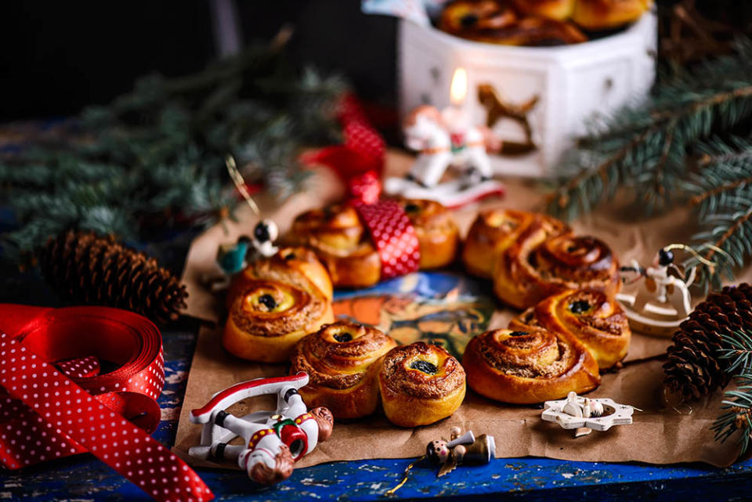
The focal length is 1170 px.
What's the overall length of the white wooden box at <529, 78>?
204 millimeters
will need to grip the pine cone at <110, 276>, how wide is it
42 millimeters
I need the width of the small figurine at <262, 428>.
84 millimeters
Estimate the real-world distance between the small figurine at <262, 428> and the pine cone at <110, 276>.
175 millimeters
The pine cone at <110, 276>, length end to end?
102 millimeters
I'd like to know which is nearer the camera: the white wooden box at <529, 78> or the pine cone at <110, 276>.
the pine cone
